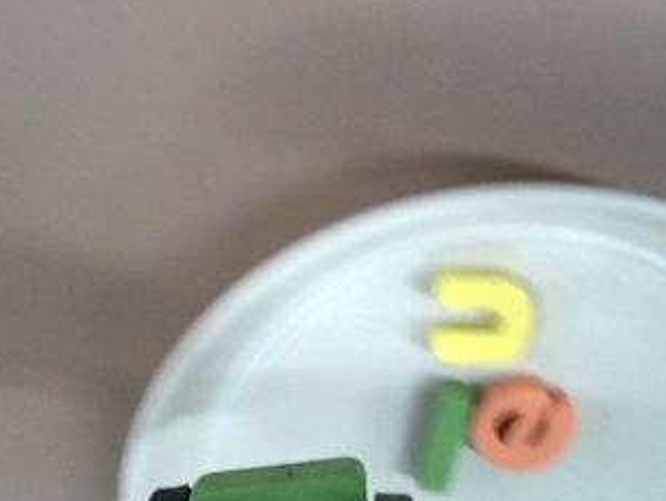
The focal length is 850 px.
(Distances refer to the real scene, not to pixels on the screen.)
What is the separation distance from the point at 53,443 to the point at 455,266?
12.4cm

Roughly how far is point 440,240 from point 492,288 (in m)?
0.018

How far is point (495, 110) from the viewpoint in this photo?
0.194 m

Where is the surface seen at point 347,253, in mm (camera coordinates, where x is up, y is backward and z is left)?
(-1, -192, -3)

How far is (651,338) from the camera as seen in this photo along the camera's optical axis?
208 mm

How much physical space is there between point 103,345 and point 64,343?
0.010 metres

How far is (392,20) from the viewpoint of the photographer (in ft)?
0.613

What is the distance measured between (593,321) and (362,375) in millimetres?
59

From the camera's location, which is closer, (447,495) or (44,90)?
(44,90)

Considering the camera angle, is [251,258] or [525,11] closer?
[525,11]

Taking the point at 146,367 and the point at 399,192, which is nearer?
the point at 399,192

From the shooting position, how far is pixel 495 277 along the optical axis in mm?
200

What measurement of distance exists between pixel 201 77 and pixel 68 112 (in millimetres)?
33

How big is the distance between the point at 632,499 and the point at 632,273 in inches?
2.81

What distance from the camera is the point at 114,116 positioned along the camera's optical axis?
199mm

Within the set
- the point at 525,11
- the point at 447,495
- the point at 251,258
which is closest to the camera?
the point at 525,11

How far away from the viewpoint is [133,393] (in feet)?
0.751

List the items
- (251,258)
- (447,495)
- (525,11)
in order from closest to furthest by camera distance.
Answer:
(525,11) < (251,258) < (447,495)

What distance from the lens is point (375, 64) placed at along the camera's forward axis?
19.1 cm

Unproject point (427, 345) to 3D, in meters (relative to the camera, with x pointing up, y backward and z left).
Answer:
(-0.024, -0.213, -0.024)

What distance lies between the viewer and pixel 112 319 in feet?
0.722

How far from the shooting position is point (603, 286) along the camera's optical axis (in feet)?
0.661

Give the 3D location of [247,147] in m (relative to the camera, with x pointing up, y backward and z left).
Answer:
(0.025, -0.200, 0.020)
